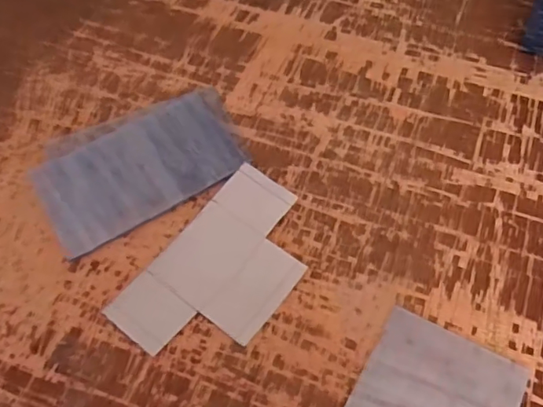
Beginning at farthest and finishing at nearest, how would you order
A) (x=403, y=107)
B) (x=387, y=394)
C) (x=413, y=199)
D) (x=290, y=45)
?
(x=290, y=45), (x=403, y=107), (x=413, y=199), (x=387, y=394)

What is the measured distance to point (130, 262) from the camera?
45.0cm

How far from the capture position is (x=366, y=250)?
436mm

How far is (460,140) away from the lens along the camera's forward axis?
0.495m

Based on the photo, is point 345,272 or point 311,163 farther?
point 311,163

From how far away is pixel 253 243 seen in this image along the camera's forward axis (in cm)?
44.1

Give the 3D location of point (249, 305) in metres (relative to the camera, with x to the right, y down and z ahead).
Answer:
(-0.017, 0.078, 0.415)

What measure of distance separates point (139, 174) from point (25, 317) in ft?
0.486

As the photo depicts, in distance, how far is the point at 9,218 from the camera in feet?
1.567

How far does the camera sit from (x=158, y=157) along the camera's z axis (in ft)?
1.626

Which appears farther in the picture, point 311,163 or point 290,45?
point 290,45

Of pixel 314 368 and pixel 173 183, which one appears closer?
pixel 314 368

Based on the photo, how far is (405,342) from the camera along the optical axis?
0.391 metres

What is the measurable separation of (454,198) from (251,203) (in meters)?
0.177

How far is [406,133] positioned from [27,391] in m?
0.379

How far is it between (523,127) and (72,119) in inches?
17.29

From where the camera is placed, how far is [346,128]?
51.1 centimetres

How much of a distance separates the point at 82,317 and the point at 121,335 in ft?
0.118

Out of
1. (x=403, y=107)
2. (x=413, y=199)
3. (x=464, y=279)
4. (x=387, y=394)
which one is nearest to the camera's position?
(x=387, y=394)

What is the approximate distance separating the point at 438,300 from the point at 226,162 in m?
0.219

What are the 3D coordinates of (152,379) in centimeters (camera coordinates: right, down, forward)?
(-8.6, 12.7, 39.3)

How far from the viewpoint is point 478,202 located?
1.492 feet

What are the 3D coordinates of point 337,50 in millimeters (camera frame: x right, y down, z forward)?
(71, -165, 573)
